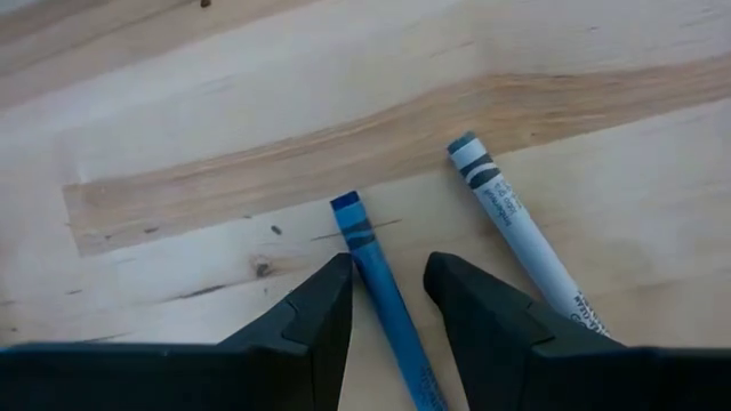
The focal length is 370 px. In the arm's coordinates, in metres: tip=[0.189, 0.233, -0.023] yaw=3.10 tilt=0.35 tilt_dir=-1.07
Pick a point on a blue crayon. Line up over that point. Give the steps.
Blue crayon: pixel (383, 290)
Where the gripper would land: (402, 273)
Offset right in the picture ≈ -0.003 m
Offset up in the picture ≈ -0.001 m
Picture right, in the arm's axes = (cos(yaw), sin(yaw)) = (cos(3.10), sin(3.10)) = (-0.999, 0.042)
Picture up, in the arm's axes = (-sin(yaw), cos(yaw)) = (-0.042, -0.999)
Move = offset right × picture right + offset up × picture up = -0.003 × (-0.999, 0.042) + (-0.001) × (-0.042, -0.999) = (0.003, 0.001) m
Target = tip + move = (0.189, 0.233) + (0.003, 0.001) = (0.192, 0.234) m
Distance to move = √(0.003² + 0.001²) = 0.003 m
Lined up before the move (within 0.02 m)? 0.003 < 0.02, so yes
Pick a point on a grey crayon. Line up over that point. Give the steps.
Grey crayon: pixel (520, 233)
Where the gripper would land: (402, 273)
Offset right in the picture ≈ 0.029 m
Offset up in the picture ≈ 0.014 m
Picture right, in the arm's axes = (cos(yaw), sin(yaw)) = (cos(3.10), sin(3.10)) = (-0.999, 0.042)
Picture up, in the arm's axes = (-sin(yaw), cos(yaw)) = (-0.042, -0.999)
Move = offset right × picture right + offset up × picture up = 0.029 × (-0.999, 0.042) + 0.014 × (-0.042, -0.999) = (-0.030, -0.013) m
Target = tip + move = (0.189, 0.233) + (-0.030, -0.013) = (0.159, 0.220) m
Distance to move = √((-0.030)² + (-0.013)²) = 0.033 m
Lined up before the move (within 0.02 m)? 0.033 ≥ 0.02, so no
